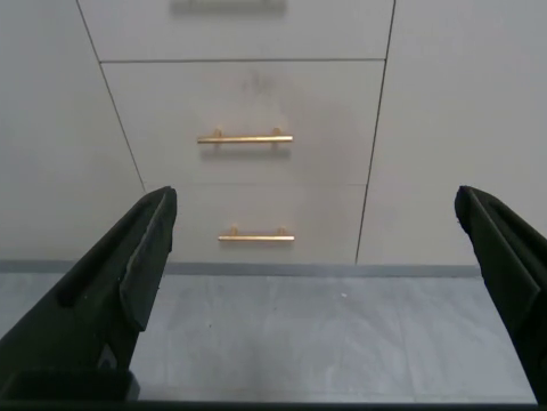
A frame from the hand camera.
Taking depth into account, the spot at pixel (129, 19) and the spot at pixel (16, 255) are 71.1 centimetres apart.
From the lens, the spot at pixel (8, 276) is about 94.8 centimetres away.
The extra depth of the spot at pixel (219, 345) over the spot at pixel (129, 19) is 31.4 centimetres.
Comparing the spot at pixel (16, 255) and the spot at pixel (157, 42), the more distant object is the spot at pixel (16, 255).
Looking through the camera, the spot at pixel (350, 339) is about 79.0 centimetres away.
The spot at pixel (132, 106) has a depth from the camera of 58.4 centimetres.
